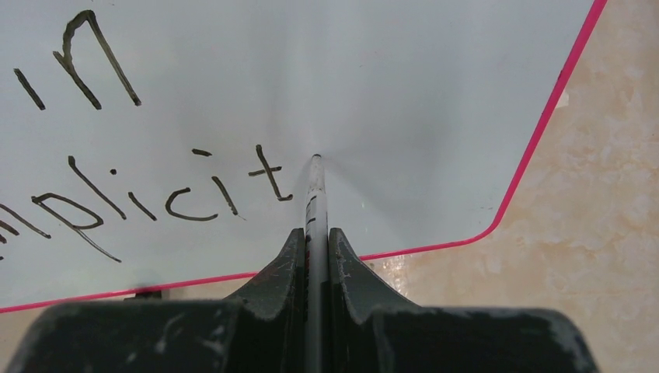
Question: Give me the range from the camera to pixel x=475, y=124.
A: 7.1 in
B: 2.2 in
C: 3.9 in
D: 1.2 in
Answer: A

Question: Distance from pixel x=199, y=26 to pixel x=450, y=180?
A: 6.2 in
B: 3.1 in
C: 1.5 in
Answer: A

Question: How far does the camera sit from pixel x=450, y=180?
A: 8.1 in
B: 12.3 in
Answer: A

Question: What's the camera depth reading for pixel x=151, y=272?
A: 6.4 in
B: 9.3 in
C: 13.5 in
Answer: B

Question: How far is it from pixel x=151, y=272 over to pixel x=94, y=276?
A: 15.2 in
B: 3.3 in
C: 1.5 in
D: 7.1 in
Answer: C

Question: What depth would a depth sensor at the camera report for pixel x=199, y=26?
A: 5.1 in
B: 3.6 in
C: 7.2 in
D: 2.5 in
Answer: A

